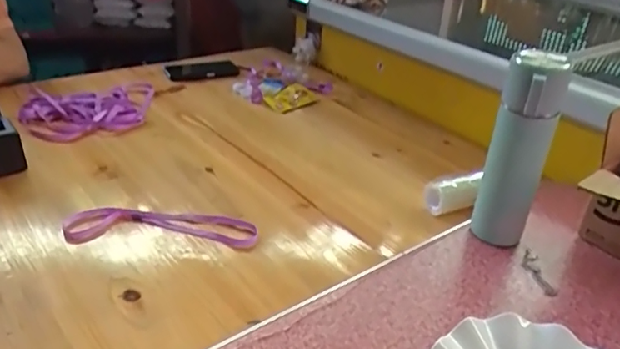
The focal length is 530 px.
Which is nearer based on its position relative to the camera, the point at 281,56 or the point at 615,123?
the point at 615,123

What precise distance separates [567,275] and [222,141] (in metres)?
0.580

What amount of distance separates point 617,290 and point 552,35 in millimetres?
1627

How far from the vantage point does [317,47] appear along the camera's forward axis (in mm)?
1196

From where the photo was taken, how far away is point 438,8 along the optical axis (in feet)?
5.952

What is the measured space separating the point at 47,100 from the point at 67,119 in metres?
0.053

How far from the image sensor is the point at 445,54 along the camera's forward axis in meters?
1.291

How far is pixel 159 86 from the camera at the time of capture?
1.089 metres

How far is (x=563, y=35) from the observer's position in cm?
198.5

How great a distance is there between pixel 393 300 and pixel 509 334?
0.122m

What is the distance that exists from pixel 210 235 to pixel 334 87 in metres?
0.516

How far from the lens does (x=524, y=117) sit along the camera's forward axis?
0.586m

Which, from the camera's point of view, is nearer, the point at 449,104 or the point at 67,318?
the point at 67,318

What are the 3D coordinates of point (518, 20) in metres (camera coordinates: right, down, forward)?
(0.789, -0.581, 2.019)

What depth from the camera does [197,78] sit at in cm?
114.3

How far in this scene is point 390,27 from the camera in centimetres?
123.0

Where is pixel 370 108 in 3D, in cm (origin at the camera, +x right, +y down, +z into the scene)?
(12.3, -13.4, 108.4)

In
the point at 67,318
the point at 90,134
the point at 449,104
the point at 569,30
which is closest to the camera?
the point at 67,318

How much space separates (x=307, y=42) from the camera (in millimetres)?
1193

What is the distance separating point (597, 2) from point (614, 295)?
158.0 cm

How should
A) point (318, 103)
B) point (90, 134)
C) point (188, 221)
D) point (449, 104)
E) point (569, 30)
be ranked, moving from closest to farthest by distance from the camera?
1. point (188, 221)
2. point (90, 134)
3. point (318, 103)
4. point (449, 104)
5. point (569, 30)

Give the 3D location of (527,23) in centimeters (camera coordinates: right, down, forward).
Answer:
(82.2, -56.8, 201.6)

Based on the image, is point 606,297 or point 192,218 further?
point 192,218
